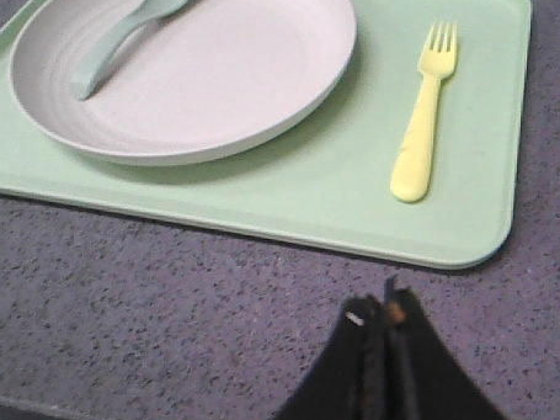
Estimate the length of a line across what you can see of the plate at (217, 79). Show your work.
Physical span ~ 22.0 cm
Opposite edges: (16, 101), (352, 9)
Apparent span = sqrt((352 - 16)**2 + (101 - 9)**2) = 348 px
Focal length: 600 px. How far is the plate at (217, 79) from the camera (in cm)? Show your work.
Distance = focal length * physical span / apparent span = 600 * 22.0 / 348 = 37.9 cm
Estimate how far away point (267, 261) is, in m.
0.33
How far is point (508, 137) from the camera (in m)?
0.38
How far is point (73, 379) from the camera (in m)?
0.29
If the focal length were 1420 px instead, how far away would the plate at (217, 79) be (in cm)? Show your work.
Distance = focal length * physical span / apparent span = 1420 * 22.0 / 348 = 89.8 cm
